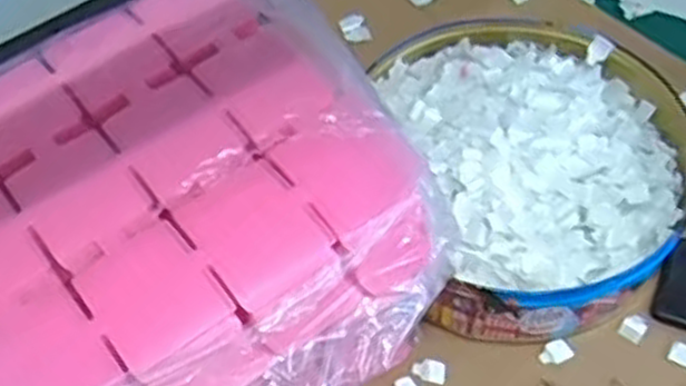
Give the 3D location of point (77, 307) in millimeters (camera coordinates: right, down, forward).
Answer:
(-175, 75, 558)

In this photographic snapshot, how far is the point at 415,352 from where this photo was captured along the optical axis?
2.387ft

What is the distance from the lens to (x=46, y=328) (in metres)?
0.551

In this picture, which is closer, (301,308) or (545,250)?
(301,308)

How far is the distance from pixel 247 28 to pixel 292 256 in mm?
208

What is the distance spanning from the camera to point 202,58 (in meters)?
0.678

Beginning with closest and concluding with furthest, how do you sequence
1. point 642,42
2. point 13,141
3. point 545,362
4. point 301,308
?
point 301,308 < point 13,141 < point 545,362 < point 642,42

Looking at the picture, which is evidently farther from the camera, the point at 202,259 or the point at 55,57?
the point at 55,57

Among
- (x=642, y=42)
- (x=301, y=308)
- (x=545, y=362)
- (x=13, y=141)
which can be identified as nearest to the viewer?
(x=301, y=308)

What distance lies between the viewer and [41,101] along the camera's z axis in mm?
654

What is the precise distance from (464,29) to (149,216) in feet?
1.273

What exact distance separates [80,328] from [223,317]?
93 mm

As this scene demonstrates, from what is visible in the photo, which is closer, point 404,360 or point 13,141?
point 13,141

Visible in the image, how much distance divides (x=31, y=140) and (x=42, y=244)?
9.5cm

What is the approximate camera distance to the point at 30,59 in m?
0.680

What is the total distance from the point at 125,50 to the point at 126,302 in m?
0.224

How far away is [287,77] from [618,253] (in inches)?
12.34

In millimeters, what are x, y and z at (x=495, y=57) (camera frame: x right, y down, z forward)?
(140, -125, 827)

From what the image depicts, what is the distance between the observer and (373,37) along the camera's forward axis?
93.1 cm

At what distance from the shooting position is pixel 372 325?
0.609 metres

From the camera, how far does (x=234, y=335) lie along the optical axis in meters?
0.556

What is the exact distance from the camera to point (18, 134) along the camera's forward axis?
64.1cm

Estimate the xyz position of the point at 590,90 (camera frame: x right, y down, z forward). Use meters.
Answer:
(0.223, -0.092, 0.808)
